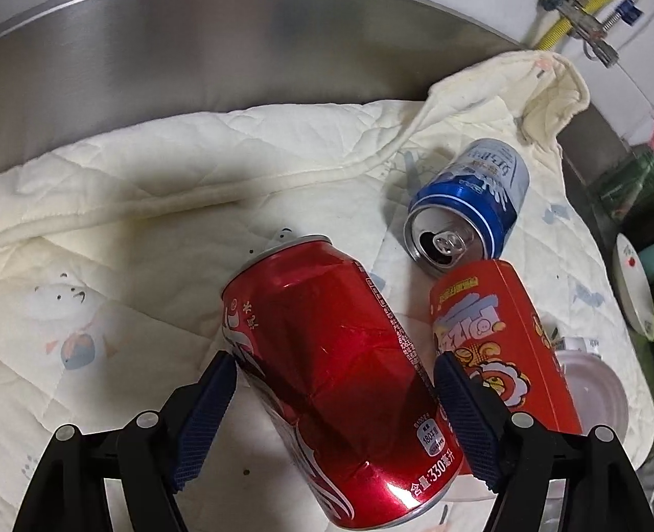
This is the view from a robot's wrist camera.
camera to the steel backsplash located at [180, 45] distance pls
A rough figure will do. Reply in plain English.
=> The steel backsplash located at [180, 45] has a depth from the camera of 0.13 m.
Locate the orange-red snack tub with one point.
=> [501, 337]
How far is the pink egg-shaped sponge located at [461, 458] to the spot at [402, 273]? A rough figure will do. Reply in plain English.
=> I can't tell, because I don't see any pink egg-shaped sponge.
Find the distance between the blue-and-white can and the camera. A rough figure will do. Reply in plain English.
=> The distance between the lens and the blue-and-white can is 0.16 m.
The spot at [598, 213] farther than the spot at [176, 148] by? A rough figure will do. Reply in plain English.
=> The depth gap between the spot at [176, 148] and the farther spot at [598, 213] is 0.26 m.
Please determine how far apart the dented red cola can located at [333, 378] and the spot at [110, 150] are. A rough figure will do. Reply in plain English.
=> The Euclidean distance from the dented red cola can located at [333, 378] to the spot at [110, 150] measures 0.16 m.
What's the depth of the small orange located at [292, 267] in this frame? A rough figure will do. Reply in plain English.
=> I don't see a small orange.
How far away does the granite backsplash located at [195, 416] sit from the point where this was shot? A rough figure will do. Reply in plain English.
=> I can't answer that: there isn't a granite backsplash in the photo.
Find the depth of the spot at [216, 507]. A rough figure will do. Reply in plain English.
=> Looking through the camera, the spot at [216, 507] is about 0.11 m away.
